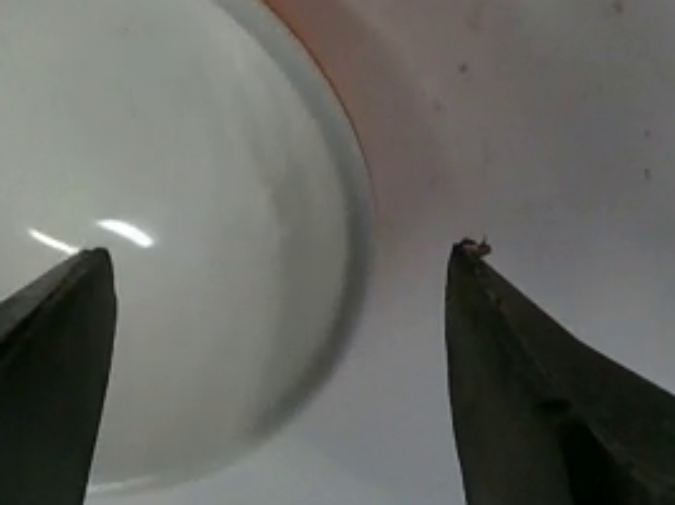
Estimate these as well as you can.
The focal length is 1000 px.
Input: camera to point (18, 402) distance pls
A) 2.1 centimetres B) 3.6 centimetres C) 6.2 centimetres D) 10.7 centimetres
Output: D) 10.7 centimetres
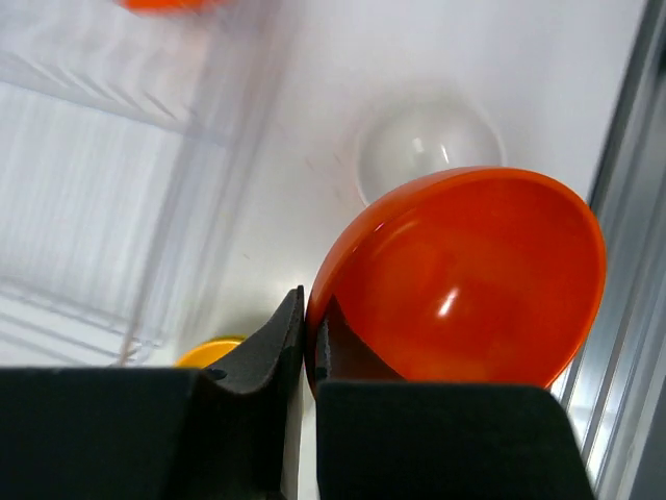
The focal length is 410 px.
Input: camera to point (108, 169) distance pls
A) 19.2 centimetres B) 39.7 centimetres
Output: B) 39.7 centimetres
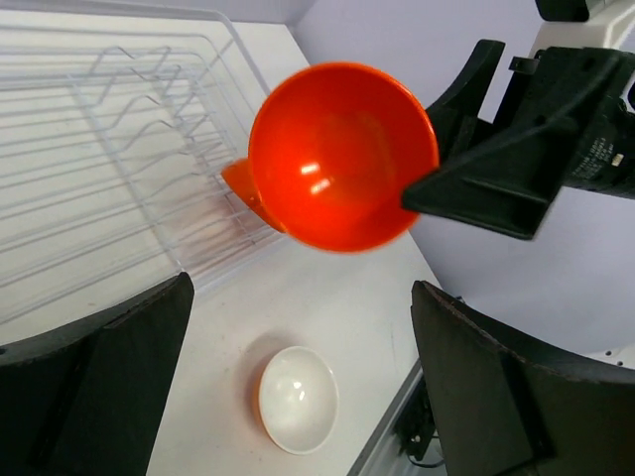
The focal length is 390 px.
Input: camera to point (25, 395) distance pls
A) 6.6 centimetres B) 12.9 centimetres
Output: A) 6.6 centimetres
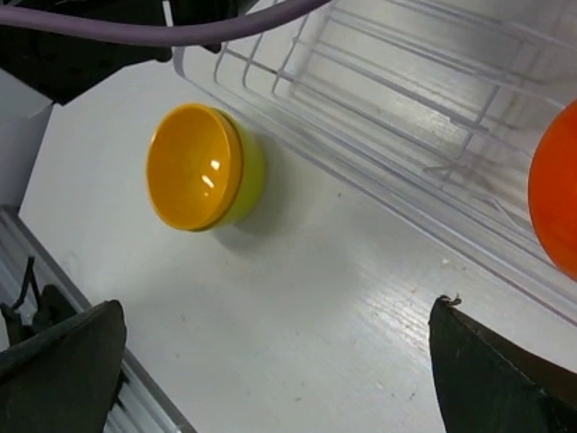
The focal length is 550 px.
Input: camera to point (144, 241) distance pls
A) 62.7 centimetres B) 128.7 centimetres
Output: A) 62.7 centimetres
